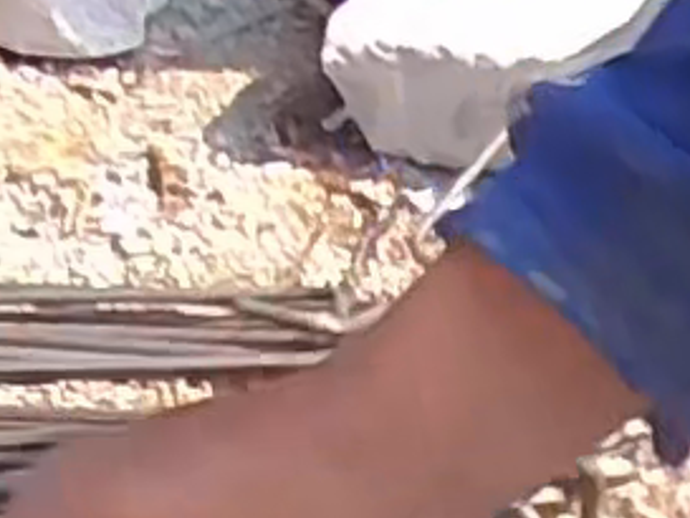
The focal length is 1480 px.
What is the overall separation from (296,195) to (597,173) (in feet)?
1.622

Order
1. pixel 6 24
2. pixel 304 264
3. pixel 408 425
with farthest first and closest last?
pixel 6 24, pixel 304 264, pixel 408 425

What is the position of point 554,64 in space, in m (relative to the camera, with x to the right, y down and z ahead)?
(0.105, -0.098, 0.768)

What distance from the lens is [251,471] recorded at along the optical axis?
0.281m

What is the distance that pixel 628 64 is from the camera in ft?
1.008

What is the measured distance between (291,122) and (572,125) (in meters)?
0.549

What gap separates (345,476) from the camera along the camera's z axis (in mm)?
284

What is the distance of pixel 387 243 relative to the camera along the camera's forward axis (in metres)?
0.757

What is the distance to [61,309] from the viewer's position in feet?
2.242

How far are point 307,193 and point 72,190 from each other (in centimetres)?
12.5

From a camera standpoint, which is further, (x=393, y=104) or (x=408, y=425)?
(x=393, y=104)

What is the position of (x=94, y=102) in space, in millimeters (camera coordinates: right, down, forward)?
(-147, -93, 869)

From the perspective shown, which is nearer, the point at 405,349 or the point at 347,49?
the point at 405,349

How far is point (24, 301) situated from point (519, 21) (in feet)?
0.981

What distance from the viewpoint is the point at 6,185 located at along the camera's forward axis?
30.97 inches

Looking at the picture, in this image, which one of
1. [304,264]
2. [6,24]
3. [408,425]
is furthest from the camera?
[6,24]

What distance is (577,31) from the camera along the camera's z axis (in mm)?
784

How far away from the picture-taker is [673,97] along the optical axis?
299mm

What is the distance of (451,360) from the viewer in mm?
292

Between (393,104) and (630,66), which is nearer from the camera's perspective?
(630,66)

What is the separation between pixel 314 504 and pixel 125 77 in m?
0.630

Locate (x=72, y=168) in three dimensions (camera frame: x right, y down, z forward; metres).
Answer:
(-0.148, -0.050, 0.799)

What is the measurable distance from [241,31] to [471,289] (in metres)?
0.675
